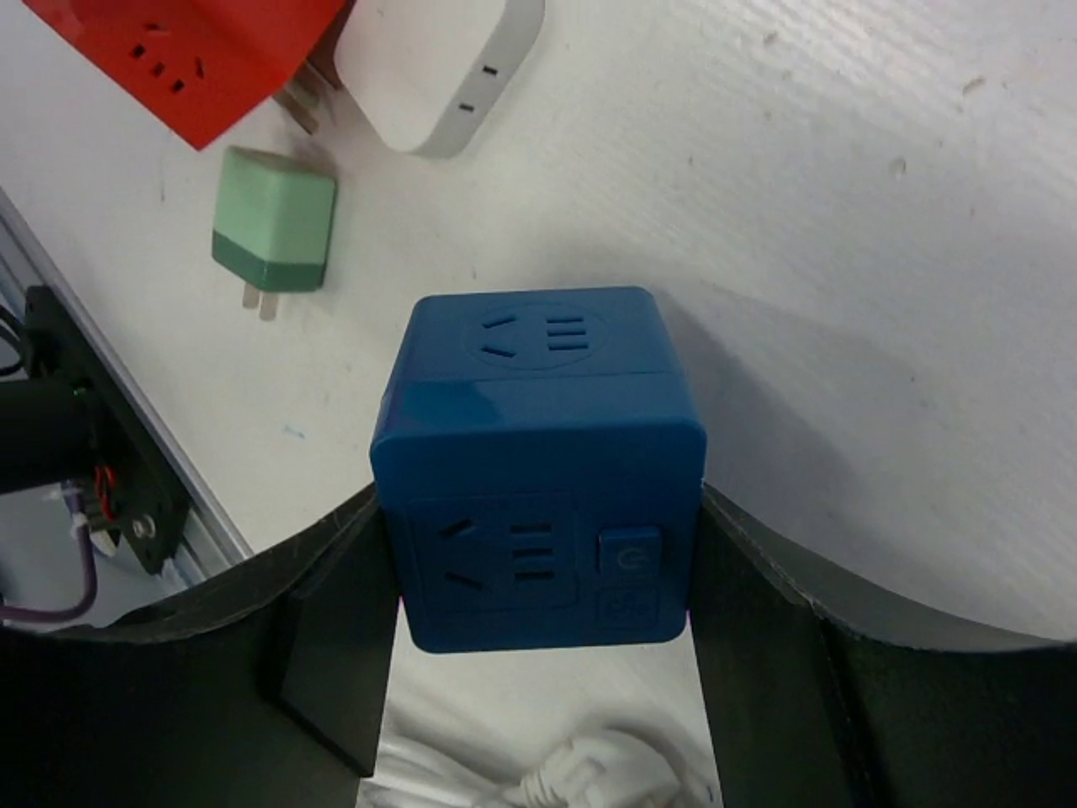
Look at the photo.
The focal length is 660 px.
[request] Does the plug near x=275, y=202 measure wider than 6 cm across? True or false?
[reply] false
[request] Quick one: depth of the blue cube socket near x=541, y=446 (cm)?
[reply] I'd estimate 11.5 cm.
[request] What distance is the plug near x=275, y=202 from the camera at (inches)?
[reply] About 9.1 in from the camera.
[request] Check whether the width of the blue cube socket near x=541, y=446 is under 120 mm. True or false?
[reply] true
